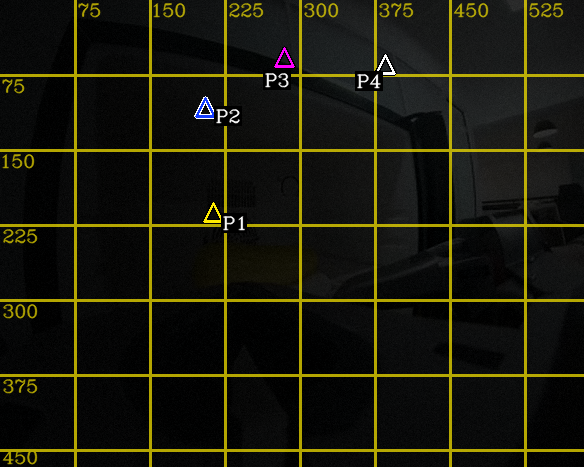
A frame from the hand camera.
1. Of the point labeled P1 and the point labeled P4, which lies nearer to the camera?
The point labeled P1, I think.
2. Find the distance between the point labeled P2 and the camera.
It's roughly 150 mm from the lens.
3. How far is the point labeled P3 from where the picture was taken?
It's roughly 843 mm from the lens.
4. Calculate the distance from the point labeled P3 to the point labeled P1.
Looks like 992 mm.
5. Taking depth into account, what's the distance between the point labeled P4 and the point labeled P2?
I get 1848 mm.
